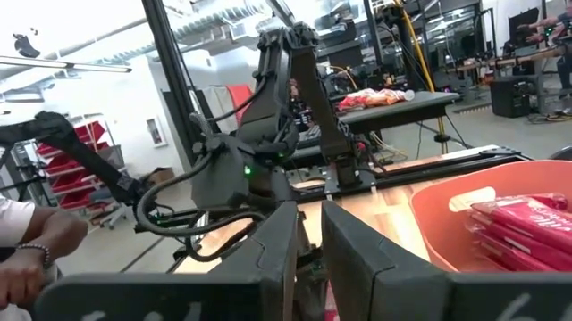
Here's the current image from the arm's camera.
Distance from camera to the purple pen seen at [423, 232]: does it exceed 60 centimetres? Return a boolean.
I can't spot any purple pen.

Where in the image do you see any tub, and how far from the camera (in centimeters)?
[447, 214], 34 centimetres

